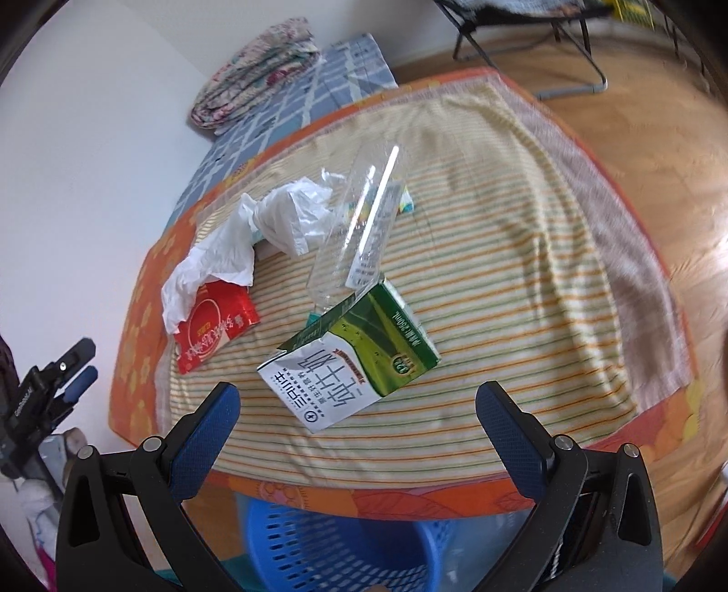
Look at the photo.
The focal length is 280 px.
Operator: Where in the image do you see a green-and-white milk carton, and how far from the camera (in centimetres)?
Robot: (350, 364), 17.3 cm
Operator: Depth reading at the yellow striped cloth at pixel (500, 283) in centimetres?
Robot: 19.2
